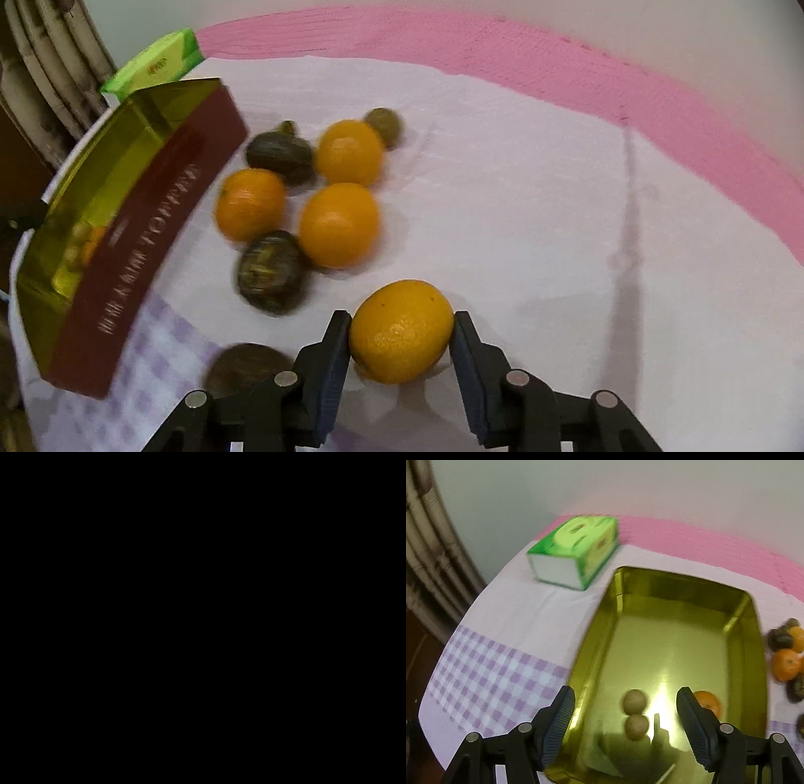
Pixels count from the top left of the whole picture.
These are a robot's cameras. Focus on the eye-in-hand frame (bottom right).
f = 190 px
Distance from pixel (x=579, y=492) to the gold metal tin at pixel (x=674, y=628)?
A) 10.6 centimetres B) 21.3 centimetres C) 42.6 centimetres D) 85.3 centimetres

C

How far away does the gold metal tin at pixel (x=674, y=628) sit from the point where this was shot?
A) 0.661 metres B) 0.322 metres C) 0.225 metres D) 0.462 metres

C

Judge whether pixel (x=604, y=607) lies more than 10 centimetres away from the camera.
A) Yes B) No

A

